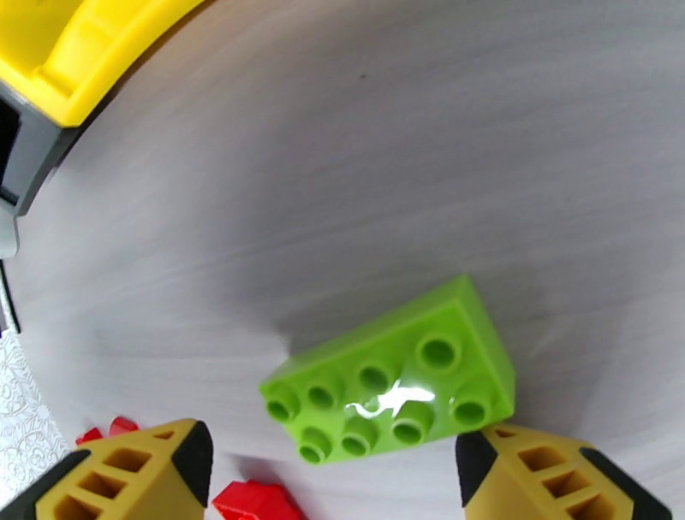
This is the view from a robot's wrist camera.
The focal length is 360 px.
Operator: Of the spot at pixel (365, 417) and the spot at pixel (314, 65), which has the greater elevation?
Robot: spot at pixel (365, 417)
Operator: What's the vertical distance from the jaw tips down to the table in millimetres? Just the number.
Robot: 17
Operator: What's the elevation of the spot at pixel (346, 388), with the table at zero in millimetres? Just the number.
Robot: 20
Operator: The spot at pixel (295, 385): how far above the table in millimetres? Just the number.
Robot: 19
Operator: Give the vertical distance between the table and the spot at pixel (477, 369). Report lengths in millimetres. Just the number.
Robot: 19
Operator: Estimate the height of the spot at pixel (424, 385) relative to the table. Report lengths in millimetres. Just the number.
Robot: 20
